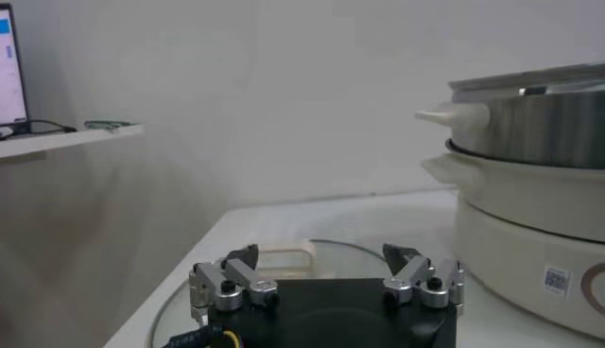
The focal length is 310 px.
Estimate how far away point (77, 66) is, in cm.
66.1
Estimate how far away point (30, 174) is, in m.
0.732
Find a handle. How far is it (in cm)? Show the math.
Pixel: (455, 115)
Edge pixels: (415, 115), (489, 117)
Apparent size = sqrt((489 - 415)^2 + (117 - 115)^2) = 74 px
Real size: about 7.3 cm
Depth = focal length * real size / apparent size = 310 * 7.3 / 74 = 30.6 cm
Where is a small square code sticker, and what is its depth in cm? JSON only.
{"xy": [558, 277], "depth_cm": 24.4}
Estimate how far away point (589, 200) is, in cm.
22.0
